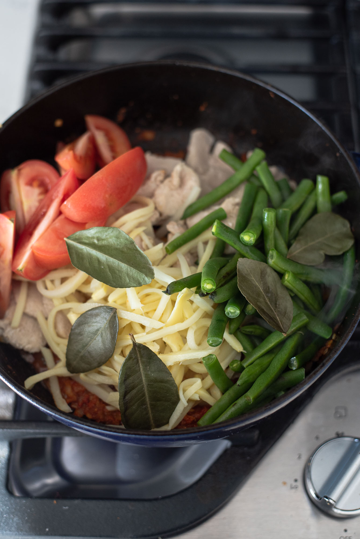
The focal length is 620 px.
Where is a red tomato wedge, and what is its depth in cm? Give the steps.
Location: (40, 226)
Opposite edges: (19, 274), (71, 169)
Apparent span = √((71 − 19)² + (274 − 169)²) = 117 px
True span ≈ 6.5 cm
Depth = focal length × true span ÷ apparent span = 620 × 6.5 ÷ 117 = 34.4 cm
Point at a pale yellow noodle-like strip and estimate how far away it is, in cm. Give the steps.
Location: (55, 382)
Opposite edges: (43, 347), (63, 411)
Apparent span = √((63 − 43)² + (411 − 347)²) = 67 px
True span ≈ 3.6 cm
Depth = focal length × true span ÷ apparent span = 620 × 3.6 ÷ 67 = 33.3 cm
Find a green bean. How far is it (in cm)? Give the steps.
Location: (264, 397)
Opposite edges: (198, 423), (304, 372)
Apparent span = √((304 − 198)² + (423 − 372)²) = 118 px
True span ≈ 5.9 cm
Depth = focal length × true span ÷ apparent span = 620 × 5.9 ÷ 118 = 31.0 cm
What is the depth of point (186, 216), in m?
0.370
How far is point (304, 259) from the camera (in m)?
0.335
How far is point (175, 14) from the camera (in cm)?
45.5
